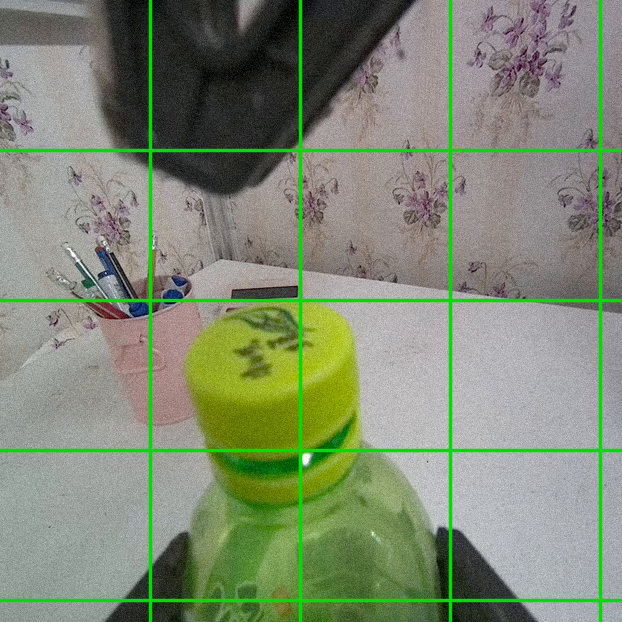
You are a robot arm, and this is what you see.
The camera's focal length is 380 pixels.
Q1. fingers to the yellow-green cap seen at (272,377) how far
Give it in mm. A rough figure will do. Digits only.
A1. 55

